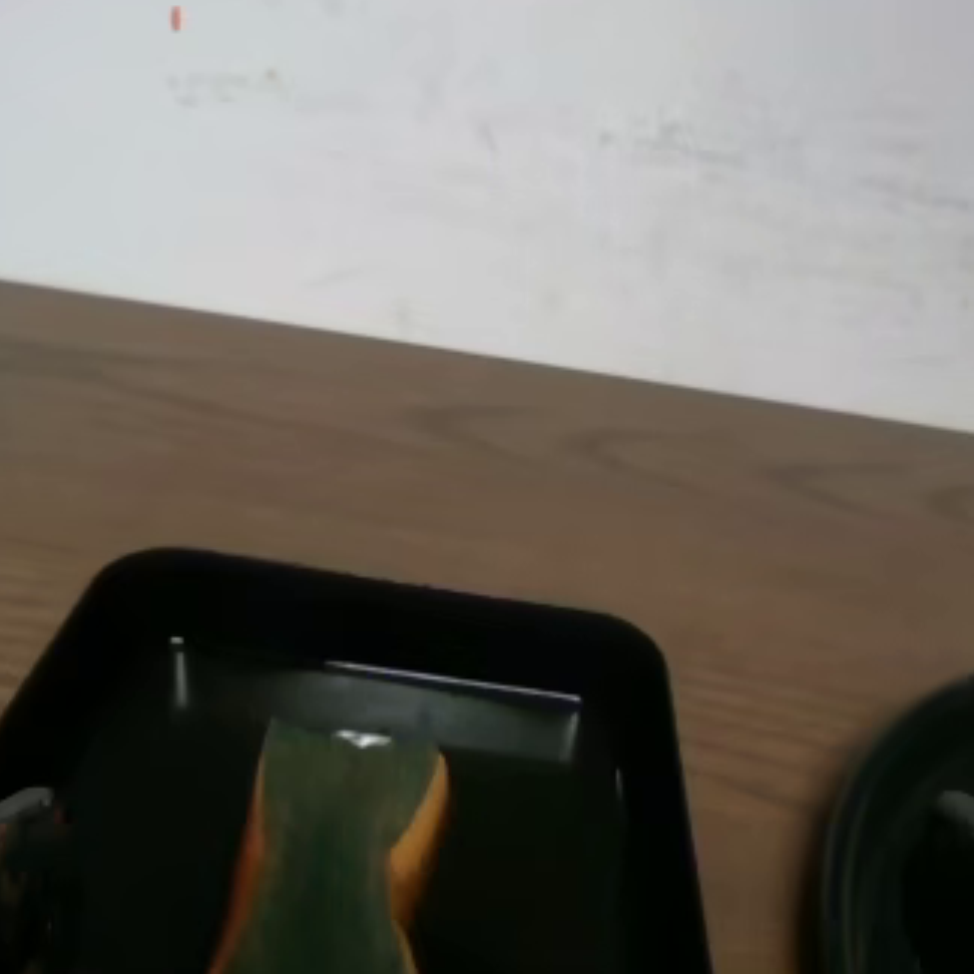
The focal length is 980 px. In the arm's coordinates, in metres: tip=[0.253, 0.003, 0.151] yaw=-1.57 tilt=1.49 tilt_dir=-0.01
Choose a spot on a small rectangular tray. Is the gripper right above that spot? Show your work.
Small rectangular tray: at (208, 644)
Spot straight below the gripper: below the image
Gap right in the image ≈ -0.078 m
Gap up in the image ≈ 0.207 m
Image right, in the arm's axes = (cos(yaw), sin(yaw)) = (cos(-1.57), sin(-1.57)) = (0.001, -1.000)
Image up, in the arm's axes = (-sin(yaw), cos(yaw)) = (1.000, 0.001)
Move = gap right * image right + gap up * image up = -0.078 * (0.001, -1.000) + 0.207 * (1.000, 0.001) = (0.207, 0.078) m
Goal = tip + move = (0.253, 0.003) + (0.207, 0.078) = (0.460, 0.081) m
Distance to move = sqrt(0.207^2 + 0.078^2) = 0.221 m
Lined up (within 0.02 m)? 0.221 >= 0.02, so no
